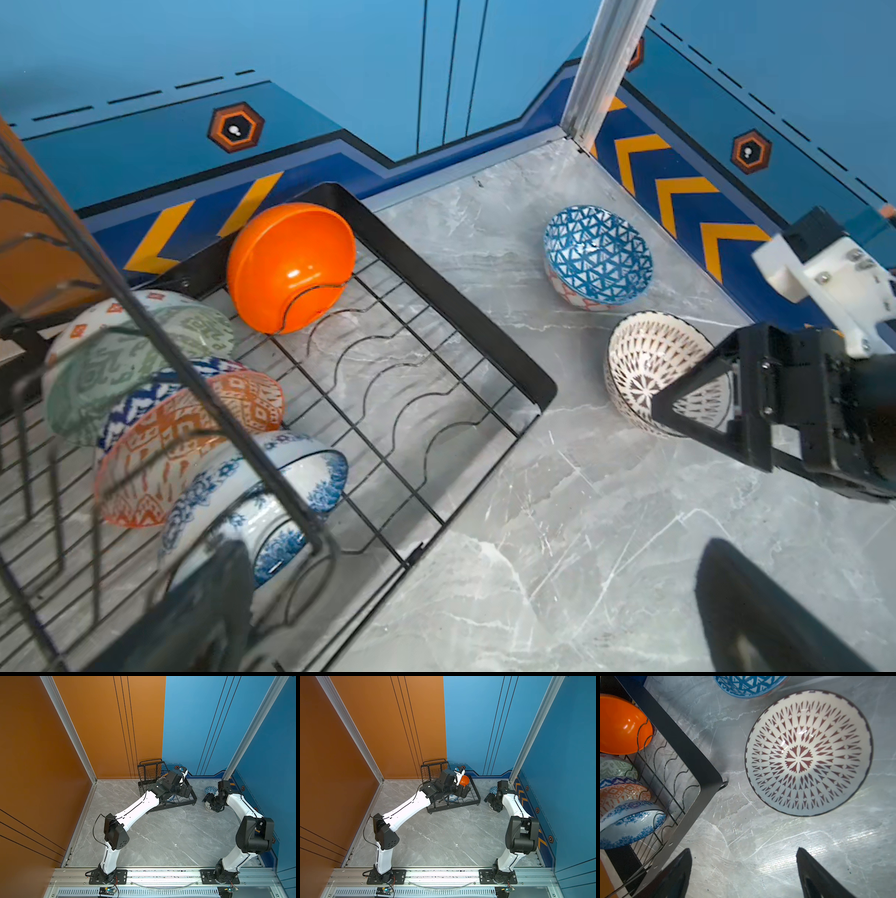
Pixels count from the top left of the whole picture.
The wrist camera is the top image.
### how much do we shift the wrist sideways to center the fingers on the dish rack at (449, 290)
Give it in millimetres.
20 mm to the left

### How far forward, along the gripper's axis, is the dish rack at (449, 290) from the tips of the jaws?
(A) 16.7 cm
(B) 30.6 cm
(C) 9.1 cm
(B) 30.6 cm

